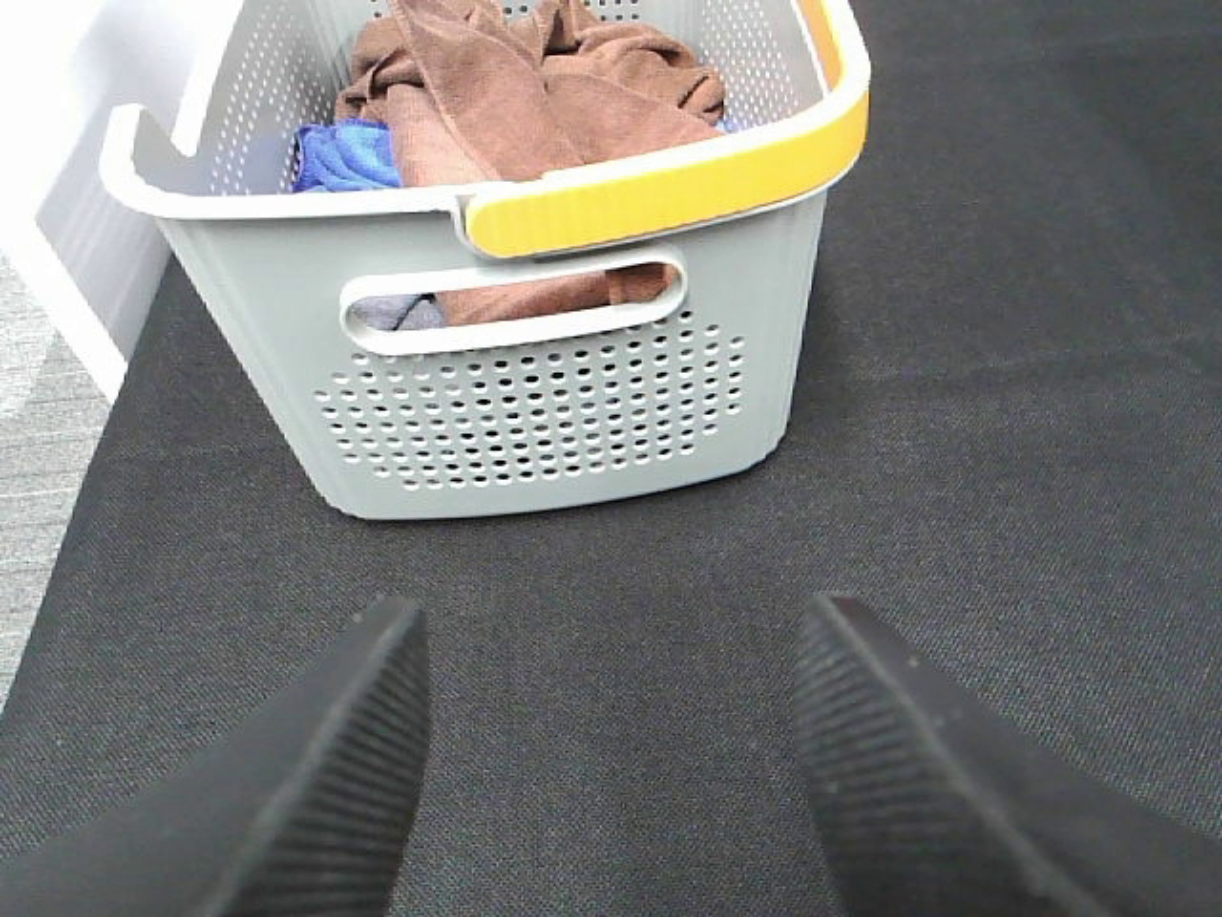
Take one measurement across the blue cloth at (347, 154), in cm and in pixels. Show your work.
True span ~ 5.2 cm
Opposite edges: (299, 156), (393, 153)
Apparent span = sqrt((393 - 299)**2 + (156 - 153)**2) = 94 px
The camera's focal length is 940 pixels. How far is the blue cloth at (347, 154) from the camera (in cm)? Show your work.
Depth = focal length * true span / apparent span = 940 * 5.2 / 94 = 52.0 cm
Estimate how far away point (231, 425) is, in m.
0.494
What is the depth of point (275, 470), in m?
0.470
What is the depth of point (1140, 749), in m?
0.355
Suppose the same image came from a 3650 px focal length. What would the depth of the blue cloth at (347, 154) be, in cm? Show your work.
Depth = focal length * true span / apparent span = 3650 * 5.2 / 94 = 201.9 cm
